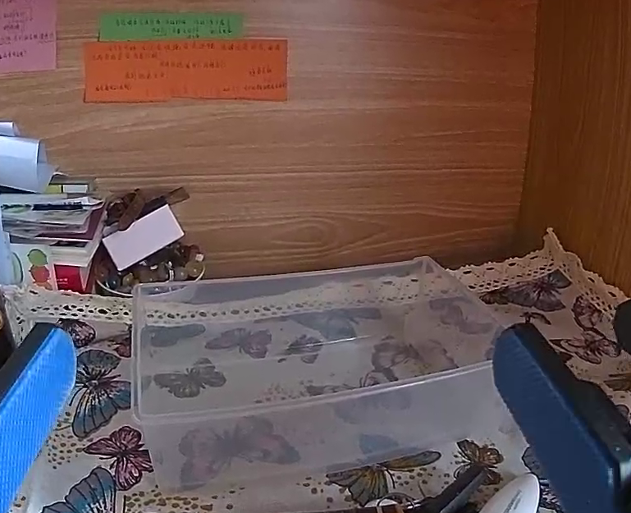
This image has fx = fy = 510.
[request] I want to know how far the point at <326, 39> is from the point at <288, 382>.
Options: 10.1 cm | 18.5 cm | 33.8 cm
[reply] 33.8 cm
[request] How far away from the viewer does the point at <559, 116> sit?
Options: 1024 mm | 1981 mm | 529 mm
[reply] 529 mm
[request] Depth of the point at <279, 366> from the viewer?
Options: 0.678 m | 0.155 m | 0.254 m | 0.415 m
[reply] 0.415 m
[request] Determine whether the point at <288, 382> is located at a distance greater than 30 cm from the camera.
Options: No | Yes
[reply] Yes
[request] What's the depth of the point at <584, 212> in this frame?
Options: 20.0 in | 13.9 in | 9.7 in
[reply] 20.0 in
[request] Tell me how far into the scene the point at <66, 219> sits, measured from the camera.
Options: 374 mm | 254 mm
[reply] 374 mm
